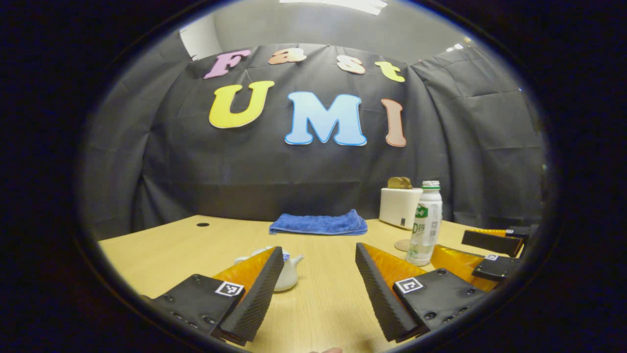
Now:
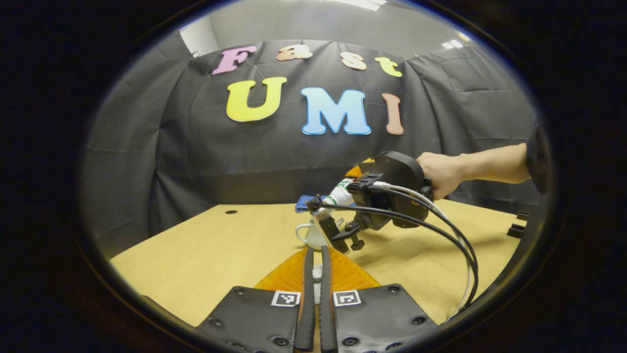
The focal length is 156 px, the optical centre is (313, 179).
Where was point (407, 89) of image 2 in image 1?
[410, 95]
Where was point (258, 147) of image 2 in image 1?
[236, 156]
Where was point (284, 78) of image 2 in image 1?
[271, 82]
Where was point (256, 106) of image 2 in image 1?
[239, 112]
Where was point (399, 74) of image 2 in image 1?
[402, 79]
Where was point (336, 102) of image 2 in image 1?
[326, 108]
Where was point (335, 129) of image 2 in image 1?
[323, 139]
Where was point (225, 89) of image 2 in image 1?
[211, 94]
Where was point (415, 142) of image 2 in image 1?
[419, 156]
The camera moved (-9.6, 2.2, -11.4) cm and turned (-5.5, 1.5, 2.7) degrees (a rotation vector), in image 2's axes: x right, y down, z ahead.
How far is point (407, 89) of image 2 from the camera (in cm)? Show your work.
Same point in image 1: (410, 95)
Lens distortion: too large to triangulate
Depth ≈ 81.3 cm
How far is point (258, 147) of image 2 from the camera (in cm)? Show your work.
Same point in image 1: (236, 156)
Lens distortion: too large to triangulate
Depth ≈ 73.5 cm
